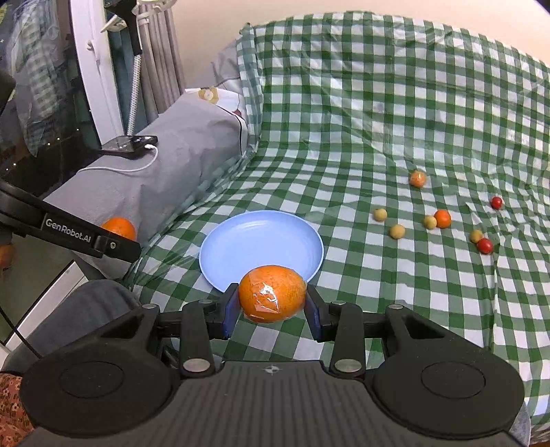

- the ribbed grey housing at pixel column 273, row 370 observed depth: 5.7 cm
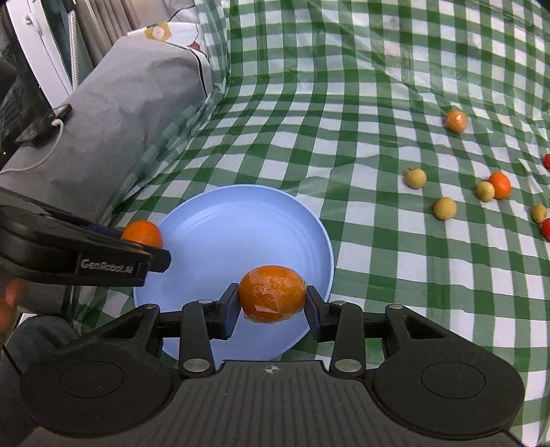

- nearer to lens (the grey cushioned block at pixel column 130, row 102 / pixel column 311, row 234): Pixel column 311, row 234
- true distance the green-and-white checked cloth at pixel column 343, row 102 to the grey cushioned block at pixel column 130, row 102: 35.8 cm
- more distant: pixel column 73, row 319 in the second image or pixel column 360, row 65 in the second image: Pixel column 360, row 65 in the second image
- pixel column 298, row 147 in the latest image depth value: 35.1 cm
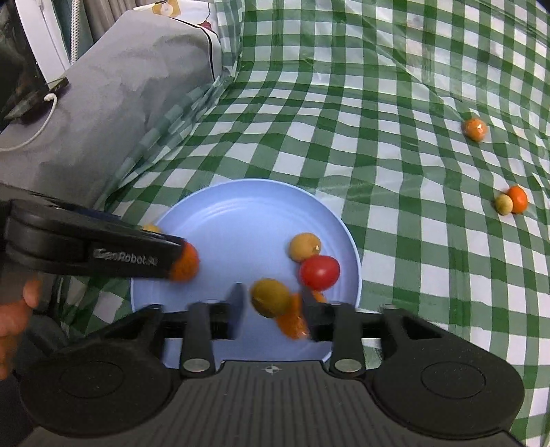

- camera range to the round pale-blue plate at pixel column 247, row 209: 25.8 cm
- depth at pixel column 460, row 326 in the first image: 28.2 cm
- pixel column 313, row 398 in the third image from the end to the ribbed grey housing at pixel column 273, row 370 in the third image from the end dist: 1.3 cm
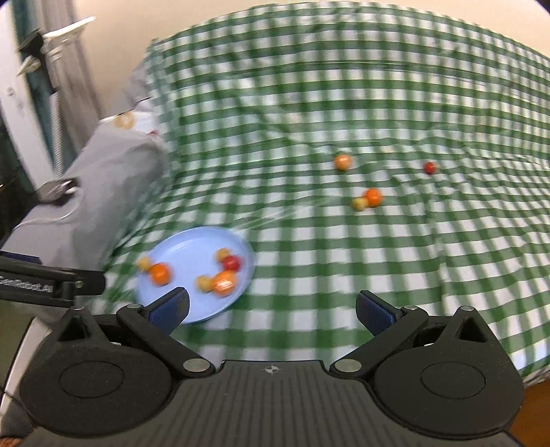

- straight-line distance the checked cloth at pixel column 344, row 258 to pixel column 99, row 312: 43.3 cm
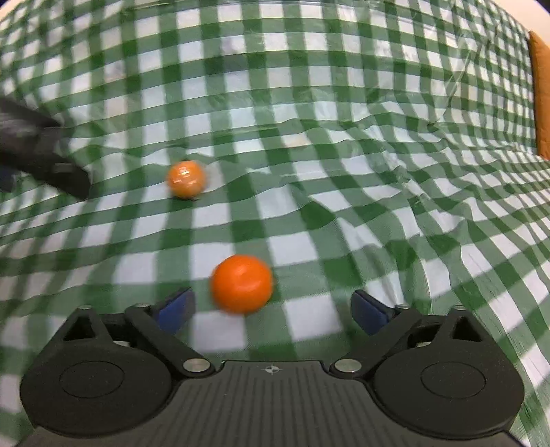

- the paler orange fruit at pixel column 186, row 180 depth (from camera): 23.7 cm
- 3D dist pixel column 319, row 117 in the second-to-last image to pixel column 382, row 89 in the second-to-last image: 20.1 cm
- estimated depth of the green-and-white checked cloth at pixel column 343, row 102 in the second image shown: 40.8 cm
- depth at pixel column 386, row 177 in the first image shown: 58.5 cm
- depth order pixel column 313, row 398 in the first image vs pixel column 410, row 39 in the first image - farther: Pixel column 410, row 39 in the first image
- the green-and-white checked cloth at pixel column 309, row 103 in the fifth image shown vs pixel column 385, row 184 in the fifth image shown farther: The green-and-white checked cloth at pixel column 309, row 103 in the fifth image shown
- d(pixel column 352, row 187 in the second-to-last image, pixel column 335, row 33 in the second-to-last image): 42.9 cm
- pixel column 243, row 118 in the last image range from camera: 32.9 cm
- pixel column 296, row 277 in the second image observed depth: 13.7 cm
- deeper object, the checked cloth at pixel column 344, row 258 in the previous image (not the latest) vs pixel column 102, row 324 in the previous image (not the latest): The checked cloth at pixel column 344, row 258 in the previous image (not the latest)
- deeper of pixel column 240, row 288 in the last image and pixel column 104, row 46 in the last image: Pixel column 104, row 46 in the last image
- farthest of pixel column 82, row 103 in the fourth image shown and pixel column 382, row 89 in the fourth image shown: Pixel column 82, row 103 in the fourth image shown
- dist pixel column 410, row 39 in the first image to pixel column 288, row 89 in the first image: 39.1 cm
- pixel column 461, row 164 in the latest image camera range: 31.1 cm
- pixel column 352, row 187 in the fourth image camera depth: 53.7 cm
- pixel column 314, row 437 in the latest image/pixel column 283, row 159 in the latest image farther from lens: Pixel column 283, row 159 in the latest image
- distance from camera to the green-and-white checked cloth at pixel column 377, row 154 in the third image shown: 30.1 cm
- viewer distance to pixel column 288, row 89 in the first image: 66.7 cm
